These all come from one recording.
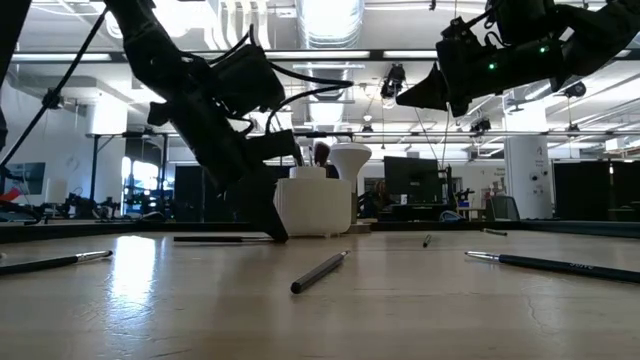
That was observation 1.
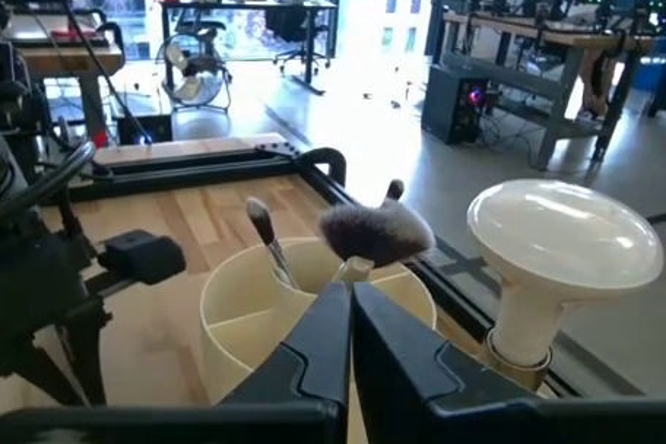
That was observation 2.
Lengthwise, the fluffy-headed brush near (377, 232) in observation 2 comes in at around 57mm.
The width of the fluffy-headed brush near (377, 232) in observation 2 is 32mm.
